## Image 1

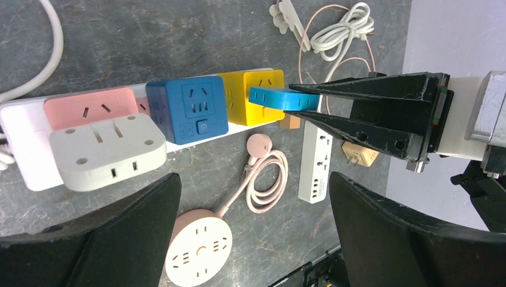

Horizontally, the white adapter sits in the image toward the left.
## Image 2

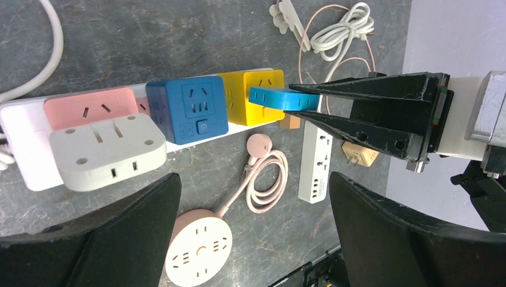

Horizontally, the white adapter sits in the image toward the left.
